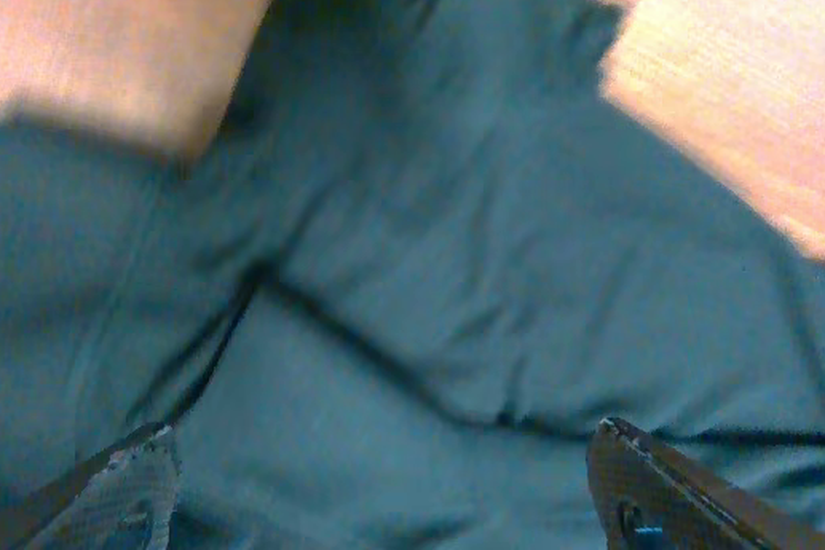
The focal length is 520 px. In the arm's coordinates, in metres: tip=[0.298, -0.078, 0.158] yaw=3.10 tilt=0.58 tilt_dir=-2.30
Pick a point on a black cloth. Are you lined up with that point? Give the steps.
Black cloth: pixel (549, 286)
Going straight down, the gripper lands at: (249, 323)
Error right in the picture ≈ 0.181 m
Error up in the picture ≈ 0.016 m
Picture right, in the arm's axes = (cos(yaw), sin(yaw)) = (cos(3.10), sin(3.10)) = (-0.999, 0.042)
Picture up, in the arm's axes = (-sin(yaw), cos(yaw)) = (-0.042, -0.999)
Move = error right * picture right + error up * picture up = 0.181 * (-0.999, 0.042) + 0.016 * (-0.042, -0.999) = (-0.181, -0.008) m
Goal = tip + move = (0.298, -0.078) + (-0.181, -0.008) = (0.117, -0.086) m
Distance to move = sqrt((-0.181)^2 + (-0.008)^2) = 0.181 m
Lined up (within 0.02 m)? 0.181 >= 0.02, so no
